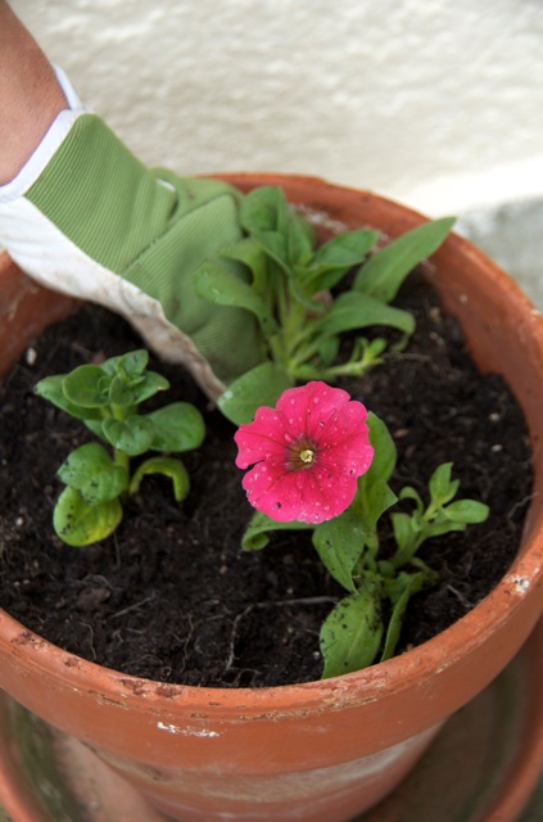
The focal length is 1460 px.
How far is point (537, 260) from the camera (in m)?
0.97
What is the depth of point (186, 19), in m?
0.84
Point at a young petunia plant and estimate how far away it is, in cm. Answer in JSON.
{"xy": [345, 513], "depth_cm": 59.9}
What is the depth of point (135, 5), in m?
0.83
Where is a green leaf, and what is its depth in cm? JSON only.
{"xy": [401, 258], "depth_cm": 72.6}
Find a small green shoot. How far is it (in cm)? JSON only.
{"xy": [122, 439], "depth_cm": 63.2}
